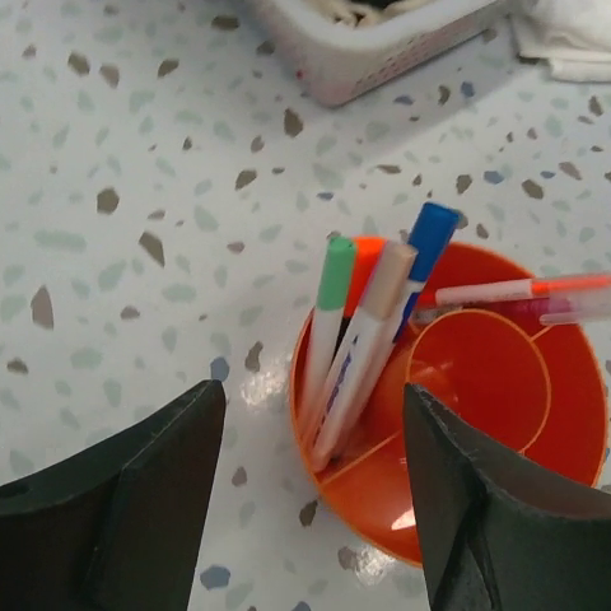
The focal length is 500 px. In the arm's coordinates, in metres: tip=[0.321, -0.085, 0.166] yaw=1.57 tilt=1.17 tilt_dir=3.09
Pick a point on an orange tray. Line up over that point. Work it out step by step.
Orange tray: at (579, 382)
Where the gripper would land: (296, 421)
Error right in the image ≈ 0.140 m
Error up in the image ≈ 0.020 m
Image right, in the arm's axes = (cos(yaw), sin(yaw)) = (cos(1.57), sin(1.57)) = (0.001, 1.000)
Image up, in the arm's axes = (-sin(yaw), cos(yaw)) = (-1.000, 0.001)
Move = error right * image right + error up * image up = 0.140 * (0.001, 1.000) + 0.020 * (-1.000, 0.001) = (-0.020, 0.140) m
Target = tip + move = (0.321, -0.085) + (-0.020, 0.140) = (0.301, 0.055) m
Length of the move = sqrt((-0.020)^2 + 0.140^2) = 0.141 m
Lined up to begin with (within 0.02 m)? 0.141 >= 0.02, so no
